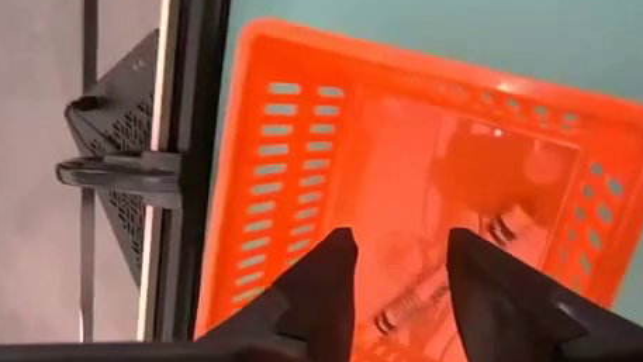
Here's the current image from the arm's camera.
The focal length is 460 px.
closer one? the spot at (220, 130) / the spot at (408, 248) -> spot at (408, 248)
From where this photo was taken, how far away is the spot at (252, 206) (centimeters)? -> 16.5
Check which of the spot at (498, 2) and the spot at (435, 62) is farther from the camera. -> spot at (498, 2)
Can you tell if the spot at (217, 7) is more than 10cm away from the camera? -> Yes.
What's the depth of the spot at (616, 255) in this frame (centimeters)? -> 9.5
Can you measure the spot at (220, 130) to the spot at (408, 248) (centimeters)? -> 11.1
